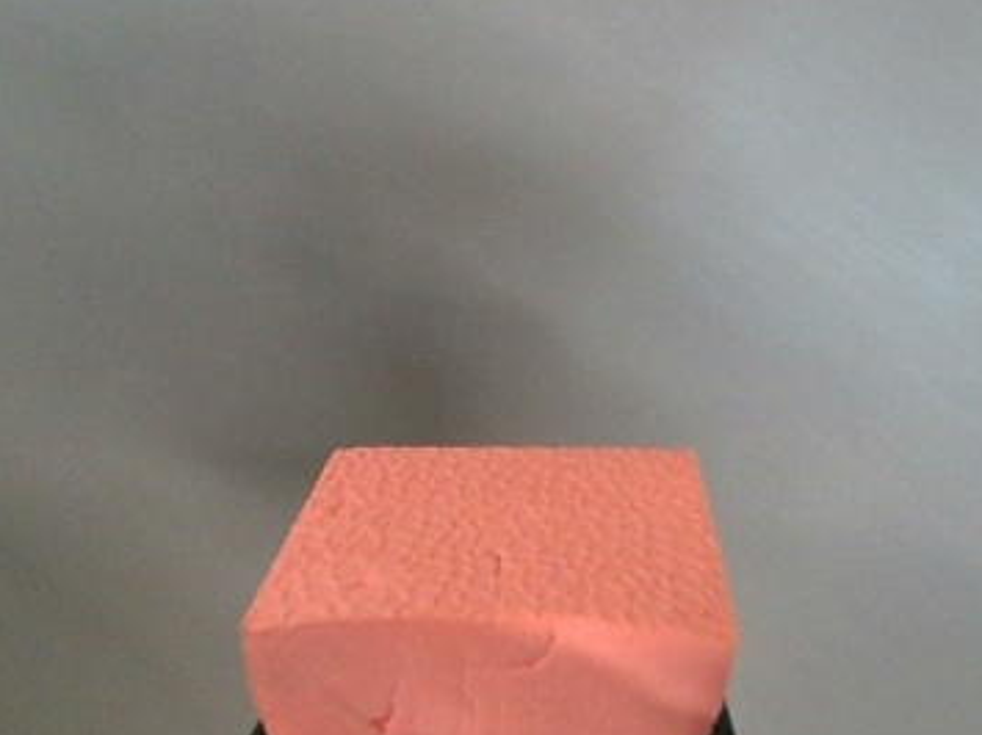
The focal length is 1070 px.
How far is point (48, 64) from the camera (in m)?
0.288
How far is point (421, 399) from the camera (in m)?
0.294
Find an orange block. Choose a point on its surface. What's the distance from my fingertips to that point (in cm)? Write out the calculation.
Where the fingertips would meet: at (503, 719), depth ≈ 16.4 cm
Orange block: at (491, 636), depth ≈ 13.7 cm
Ahead = object depth - fingertip depth = 13.7 - 16.4 = -2.7 cm
Right of the fingertips ≈ 0.0 cm
Down from the fingertips ≈ -2.0 cm
Distance = √(ahead² + right² + down²) = √((-2.7)² + 0.0² + (-2.0)²) = 3.4 cm
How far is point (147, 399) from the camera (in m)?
0.300
